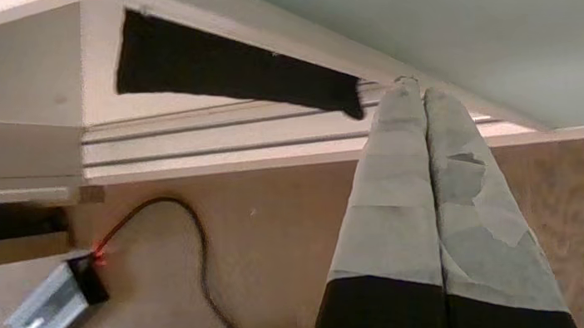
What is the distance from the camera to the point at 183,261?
104.8cm

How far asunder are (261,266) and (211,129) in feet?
0.831

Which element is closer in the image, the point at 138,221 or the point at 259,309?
the point at 259,309

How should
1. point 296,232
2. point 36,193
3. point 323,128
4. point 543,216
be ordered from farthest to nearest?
point 36,193
point 296,232
point 323,128
point 543,216

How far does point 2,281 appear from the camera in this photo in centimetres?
132.0

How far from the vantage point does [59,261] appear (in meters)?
1.226

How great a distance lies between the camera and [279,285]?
37.06 inches

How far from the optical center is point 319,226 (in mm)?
902

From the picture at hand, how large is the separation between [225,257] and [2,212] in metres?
0.476

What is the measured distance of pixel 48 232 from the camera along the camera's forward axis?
3.870ft

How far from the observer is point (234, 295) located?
0.988 meters

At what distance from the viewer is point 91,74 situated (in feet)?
3.466

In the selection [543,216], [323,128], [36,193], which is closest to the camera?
[543,216]

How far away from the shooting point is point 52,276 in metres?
1.148

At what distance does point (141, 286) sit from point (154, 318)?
0.067m

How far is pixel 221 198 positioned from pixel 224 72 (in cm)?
27.9

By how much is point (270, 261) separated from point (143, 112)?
1.148 feet

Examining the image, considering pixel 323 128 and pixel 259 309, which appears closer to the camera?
pixel 323 128

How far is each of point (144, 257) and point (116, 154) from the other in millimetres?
212

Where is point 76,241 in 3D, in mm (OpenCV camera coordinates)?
(-440, 158, 1194)

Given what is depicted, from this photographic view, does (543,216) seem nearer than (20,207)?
Yes

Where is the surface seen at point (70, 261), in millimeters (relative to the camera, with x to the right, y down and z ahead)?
(-430, 190, 1137)

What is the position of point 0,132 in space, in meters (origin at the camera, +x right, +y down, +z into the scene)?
(-0.471, -0.054, 0.943)
